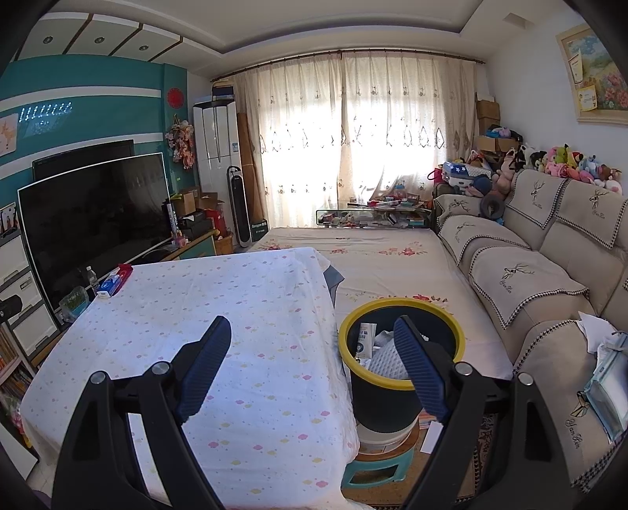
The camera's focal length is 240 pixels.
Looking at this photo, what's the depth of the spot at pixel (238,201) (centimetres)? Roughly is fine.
252 centimetres
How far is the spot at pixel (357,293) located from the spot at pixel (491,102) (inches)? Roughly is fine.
105 inches
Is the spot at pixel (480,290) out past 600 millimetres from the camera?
yes
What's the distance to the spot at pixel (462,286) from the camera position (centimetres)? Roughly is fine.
130 centimetres
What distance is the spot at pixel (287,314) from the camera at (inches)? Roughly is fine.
16 inches
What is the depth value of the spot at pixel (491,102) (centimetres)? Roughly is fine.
173 centimetres
